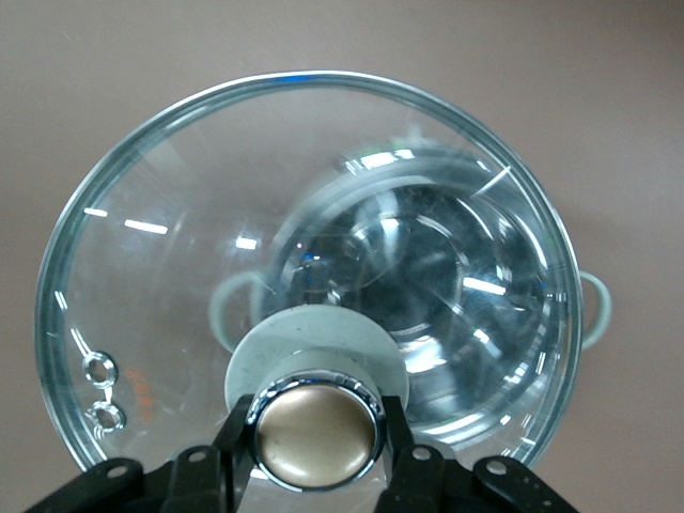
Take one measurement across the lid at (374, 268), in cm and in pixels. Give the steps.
True span ≈ 23.3 cm
Opposite edges: (41, 272), (575, 266)
Span in the image = √((575 - 41)² + (272 - 266)²) = 534 px
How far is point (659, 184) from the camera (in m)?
0.420
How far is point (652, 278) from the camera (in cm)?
44.7
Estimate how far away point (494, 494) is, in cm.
9.9
